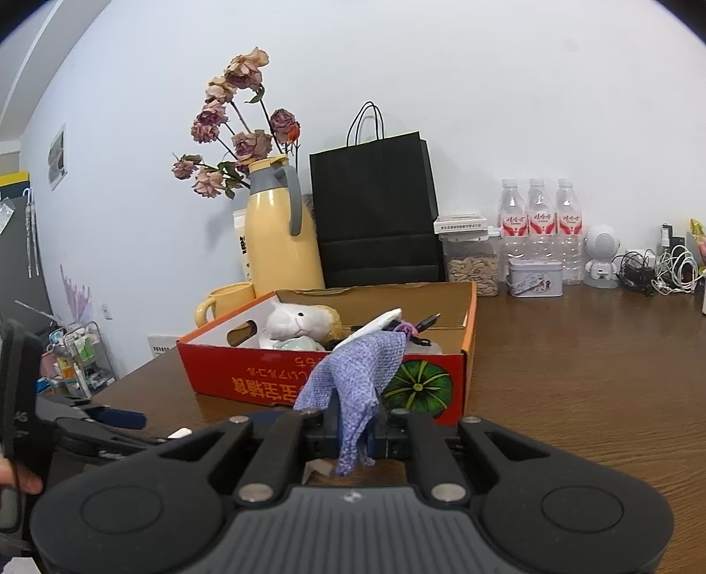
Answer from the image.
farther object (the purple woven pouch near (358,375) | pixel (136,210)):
pixel (136,210)
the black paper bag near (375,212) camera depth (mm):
630
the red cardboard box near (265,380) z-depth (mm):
312
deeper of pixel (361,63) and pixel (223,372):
pixel (361,63)
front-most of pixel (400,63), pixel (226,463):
pixel (226,463)
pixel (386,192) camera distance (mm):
608
